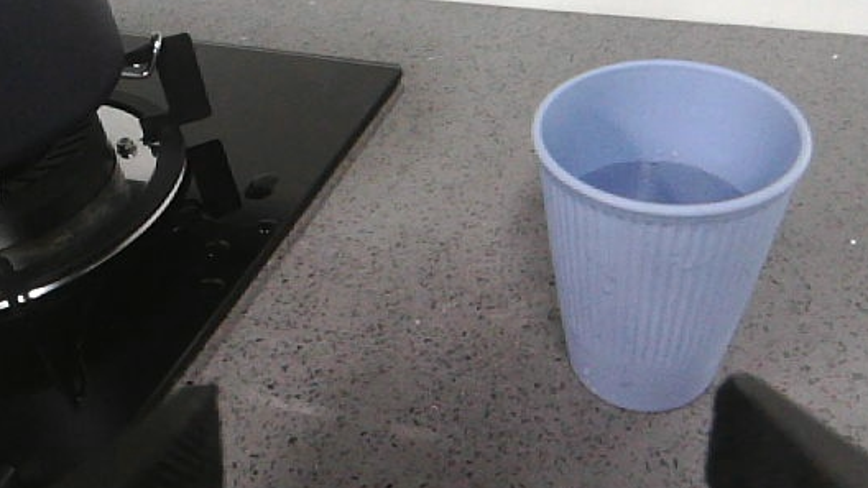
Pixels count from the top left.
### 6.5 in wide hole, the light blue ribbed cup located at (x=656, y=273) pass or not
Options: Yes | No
Yes

